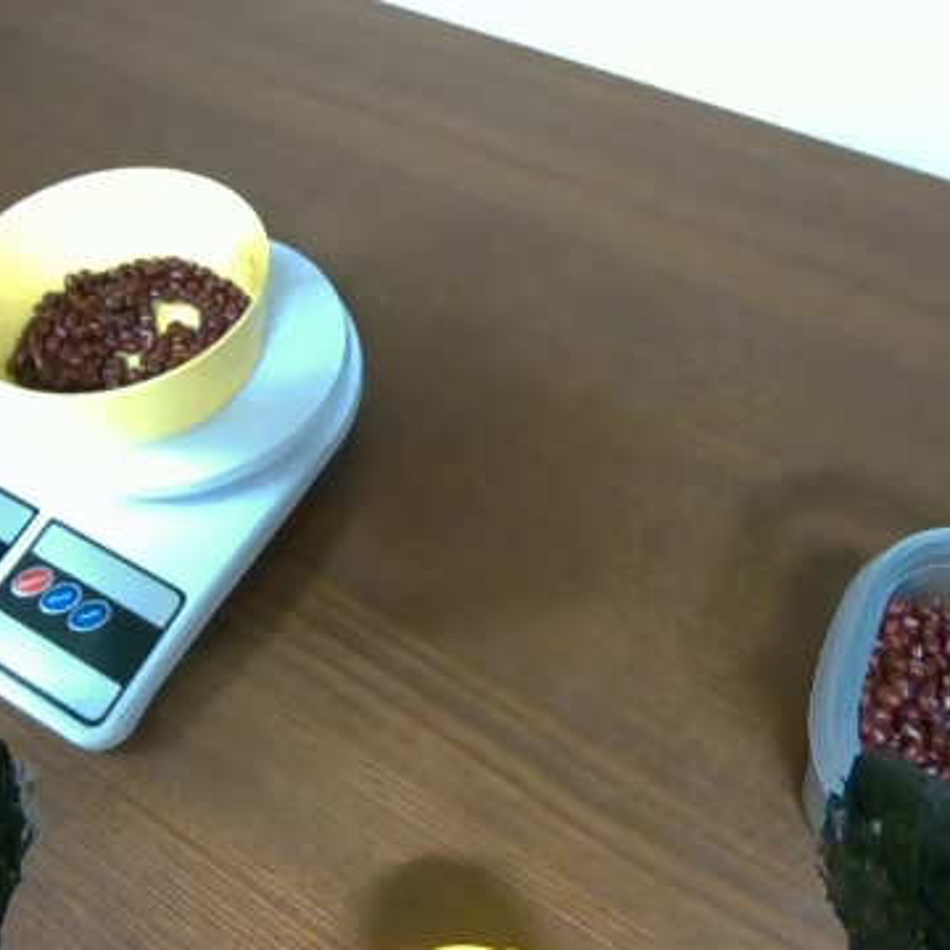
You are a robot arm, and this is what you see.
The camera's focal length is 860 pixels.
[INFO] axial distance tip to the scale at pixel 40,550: 0.211 m.
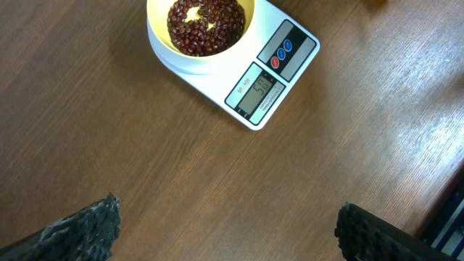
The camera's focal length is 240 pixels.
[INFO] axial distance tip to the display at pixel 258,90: 0.233 m.
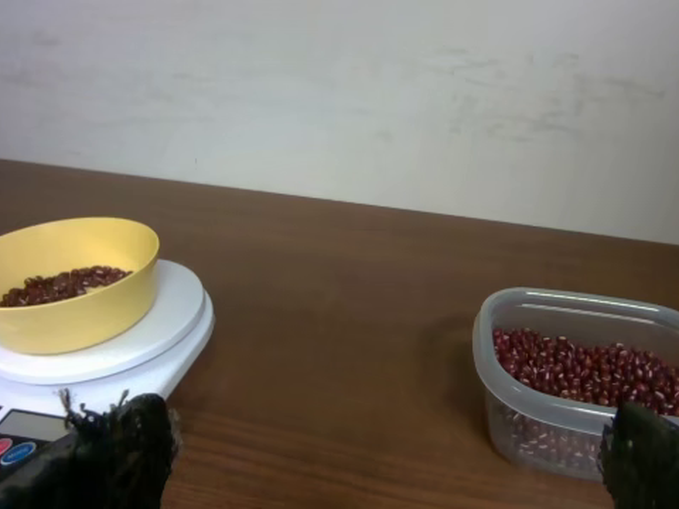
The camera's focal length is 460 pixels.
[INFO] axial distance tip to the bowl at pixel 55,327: 0.152 m.
